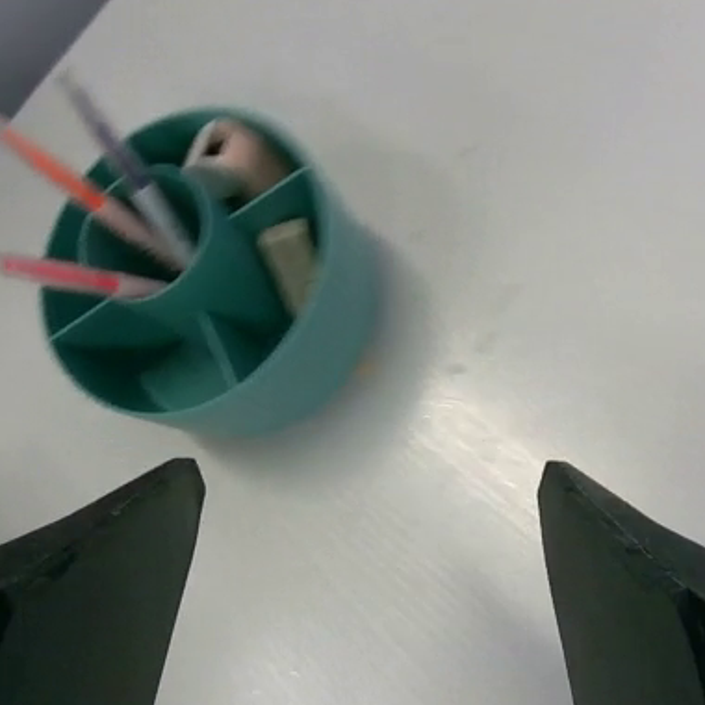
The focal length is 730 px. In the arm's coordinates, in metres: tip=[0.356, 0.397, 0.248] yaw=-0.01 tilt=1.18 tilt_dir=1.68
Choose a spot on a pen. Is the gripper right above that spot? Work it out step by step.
Pen: at (145, 195)
Going straight down, the gripper lands at: (515, 549)
Offset right in the image ~ -0.135 m
Offset up in the image ~ 0.143 m
Image right, in the arm's axes = (cos(yaw), sin(yaw)) = (cos(-0.01), sin(-0.01)) = (1.000, -0.010)
Image up, in the arm's axes = (-sin(yaw), cos(yaw)) = (0.010, 1.000)
Move = offset right * image right + offset up * image up = -0.135 * (1.000, -0.010) + 0.143 * (0.010, 1.000) = (-0.134, 0.144) m
New position = tip + move = (0.356, 0.397) + (-0.134, 0.144) = (0.222, 0.541) m
Distance to move = sqrt((-0.134)**2 + 0.144**2) = 0.197 m
Lined up (within 0.02 m)? 0.197 >= 0.02, so no
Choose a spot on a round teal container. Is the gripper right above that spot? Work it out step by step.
Round teal container: at (166, 357)
Going straight down, the gripper lands at: (515, 549)
Offset right in the image ~ -0.179 m
Offset up in the image ~ 0.102 m
Image right, in the arm's axes = (cos(yaw), sin(yaw)) = (cos(-0.01), sin(-0.01)) = (1.000, -0.010)
Image up, in the arm's axes = (-sin(yaw), cos(yaw)) = (0.010, 1.000)
Move = offset right * image right + offset up * image up = -0.179 * (1.000, -0.010) + 0.102 * (0.010, 1.000) = (-0.178, 0.104) m
New position = tip + move = (0.356, 0.397) + (-0.178, 0.104) = (0.178, 0.501) m
Distance to move = sqrt((-0.178)**2 + 0.104**2) = 0.206 m
Lined up (within 0.02 m)? 0.206 >= 0.02, so no
